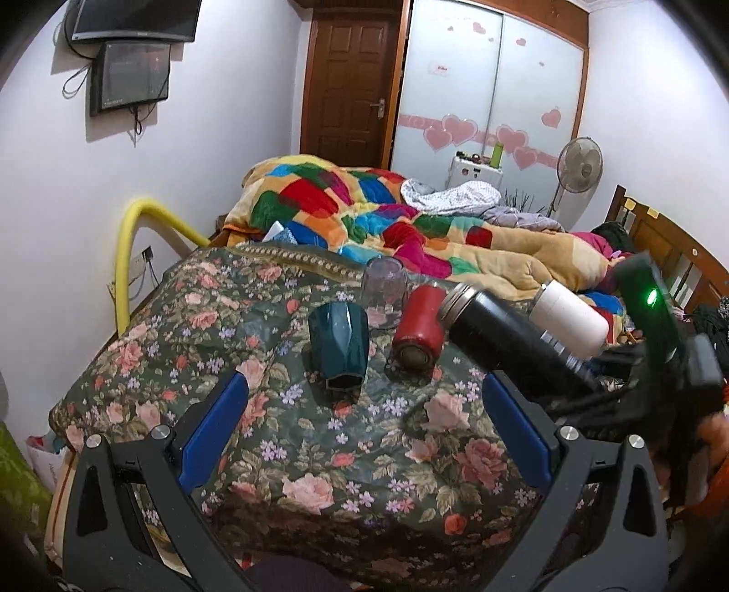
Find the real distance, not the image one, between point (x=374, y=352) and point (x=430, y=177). 2.01 m.
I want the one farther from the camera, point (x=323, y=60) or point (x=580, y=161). Point (x=323, y=60).
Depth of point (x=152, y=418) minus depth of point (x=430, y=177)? -1.76 m.
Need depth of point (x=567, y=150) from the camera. 1.26 m.
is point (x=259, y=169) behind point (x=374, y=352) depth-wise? Yep.
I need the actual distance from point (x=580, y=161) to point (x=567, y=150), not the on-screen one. 0.12 m.
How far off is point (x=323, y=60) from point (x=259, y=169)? 2.08 m.
